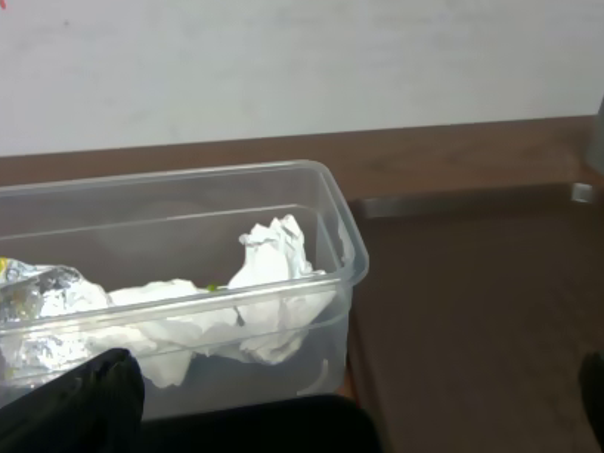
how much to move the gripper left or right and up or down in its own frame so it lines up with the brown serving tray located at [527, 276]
right by 0.137 meters, then down by 0.152 meters

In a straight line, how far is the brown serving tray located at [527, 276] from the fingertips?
0.324 meters

